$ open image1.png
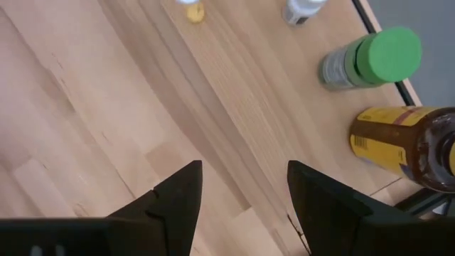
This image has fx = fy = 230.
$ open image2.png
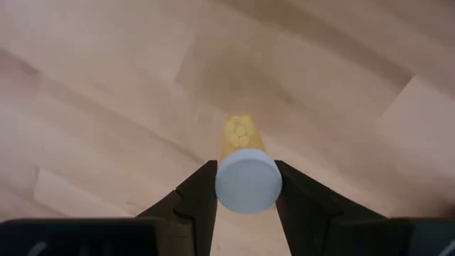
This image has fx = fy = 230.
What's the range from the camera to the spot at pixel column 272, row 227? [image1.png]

35.2 cm.

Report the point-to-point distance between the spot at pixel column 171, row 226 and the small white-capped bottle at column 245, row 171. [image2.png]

5.0 cm.

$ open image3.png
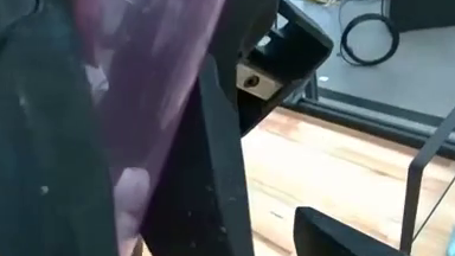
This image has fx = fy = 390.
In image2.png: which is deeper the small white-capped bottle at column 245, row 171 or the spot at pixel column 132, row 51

The spot at pixel column 132, row 51.

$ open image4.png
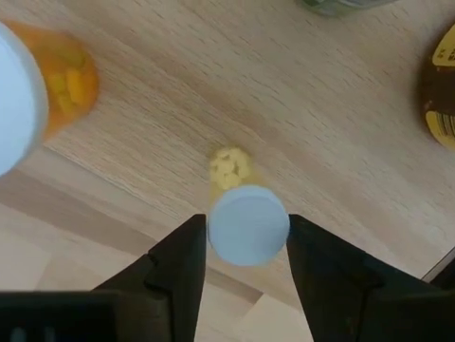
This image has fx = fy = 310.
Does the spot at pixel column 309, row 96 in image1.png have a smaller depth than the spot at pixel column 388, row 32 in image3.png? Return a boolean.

True

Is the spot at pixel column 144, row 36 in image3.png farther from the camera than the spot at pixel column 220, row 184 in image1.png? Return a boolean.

False

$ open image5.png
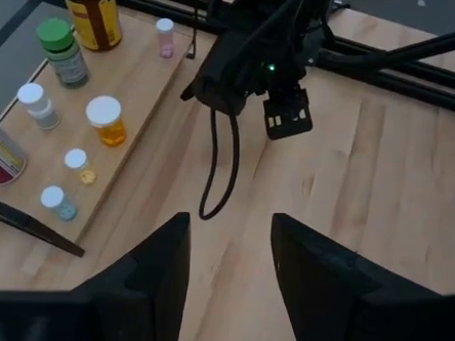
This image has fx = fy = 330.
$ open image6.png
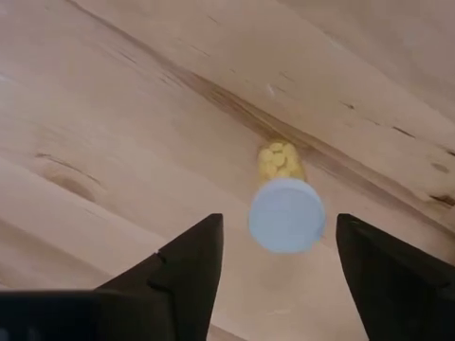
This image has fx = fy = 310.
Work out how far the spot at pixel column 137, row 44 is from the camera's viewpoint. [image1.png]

32.0 cm.

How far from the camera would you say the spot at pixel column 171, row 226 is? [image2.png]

4.3 cm.

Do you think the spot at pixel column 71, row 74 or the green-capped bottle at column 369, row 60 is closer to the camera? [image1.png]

The green-capped bottle at column 369, row 60.

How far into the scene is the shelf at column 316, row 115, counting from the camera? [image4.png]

15.4 cm.

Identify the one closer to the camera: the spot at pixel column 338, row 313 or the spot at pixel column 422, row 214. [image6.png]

The spot at pixel column 422, row 214.

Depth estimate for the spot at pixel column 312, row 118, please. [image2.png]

18.0 cm.

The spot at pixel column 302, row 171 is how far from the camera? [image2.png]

19.5 cm.

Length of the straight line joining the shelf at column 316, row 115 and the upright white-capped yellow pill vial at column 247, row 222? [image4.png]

8.4 cm.

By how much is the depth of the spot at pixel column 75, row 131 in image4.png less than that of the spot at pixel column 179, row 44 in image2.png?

3.0 cm.

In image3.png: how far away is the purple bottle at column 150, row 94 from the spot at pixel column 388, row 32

239.8 cm.

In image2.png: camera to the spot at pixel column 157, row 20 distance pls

17.1 cm.

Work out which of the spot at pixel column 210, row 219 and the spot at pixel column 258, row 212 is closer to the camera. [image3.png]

The spot at pixel column 210, row 219.

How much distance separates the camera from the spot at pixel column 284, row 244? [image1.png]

35.5 cm.

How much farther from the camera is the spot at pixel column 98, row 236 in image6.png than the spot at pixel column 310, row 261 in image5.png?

11.2 cm.

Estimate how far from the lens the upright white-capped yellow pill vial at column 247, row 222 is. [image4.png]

9.3 cm.

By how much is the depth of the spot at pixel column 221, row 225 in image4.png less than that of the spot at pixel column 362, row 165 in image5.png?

46.9 cm.

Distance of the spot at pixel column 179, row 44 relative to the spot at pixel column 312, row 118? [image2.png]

11.7 cm.

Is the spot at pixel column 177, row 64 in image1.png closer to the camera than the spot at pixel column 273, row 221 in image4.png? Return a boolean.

False

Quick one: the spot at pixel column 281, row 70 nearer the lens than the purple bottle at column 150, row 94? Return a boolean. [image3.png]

False

